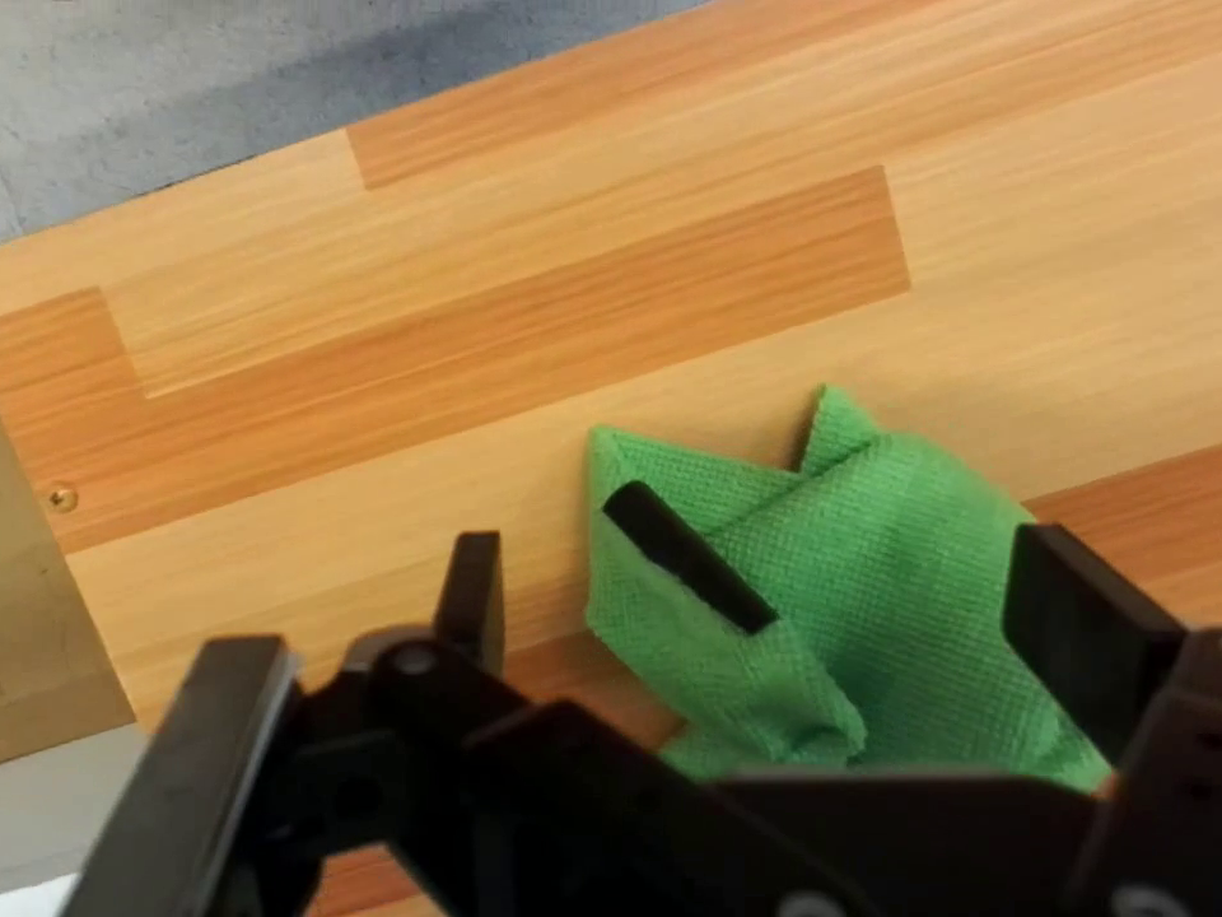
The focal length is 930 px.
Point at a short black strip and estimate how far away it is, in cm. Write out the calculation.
Pixel: (689, 558)
Opposite edges: (616, 489), (758, 631)
Apparent size = sqrt((758 - 616)^2 + (631 - 489)^2) = 201 px
True size: about 4.7 cm
Distance = focal length * true size / apparent size = 930 * 4.7 / 201 = 21.7 cm
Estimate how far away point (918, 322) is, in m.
0.226
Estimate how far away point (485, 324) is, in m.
0.229
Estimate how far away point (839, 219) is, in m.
0.222
